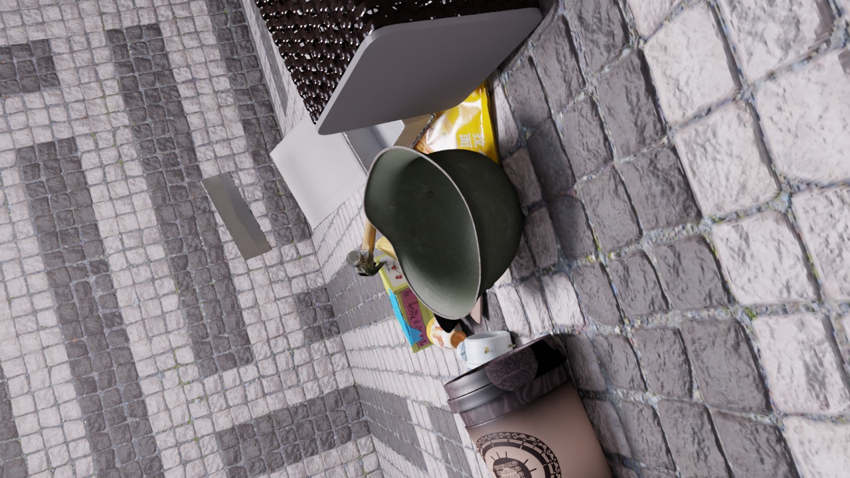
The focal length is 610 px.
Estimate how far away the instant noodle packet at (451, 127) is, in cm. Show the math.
Endpoints: (414, 146), (496, 146)
Real size ≈ 12.3 cm
Size in pixels = 496 − 414 = 82 px
Depth = focal length × real size ÷ size in pixels = 610 × 12.3 ÷ 82 = 91.5 cm
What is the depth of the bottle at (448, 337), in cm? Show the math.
Endpoints: (426, 326), (466, 337)
Real size ≈ 8.1 cm
Size in pixels = √((466 − 426)² + (337 − 326)²) = 41 px
Depth = focal length × real size ÷ size in pixels = 610 × 8.1 ÷ 41 = 120.5 cm
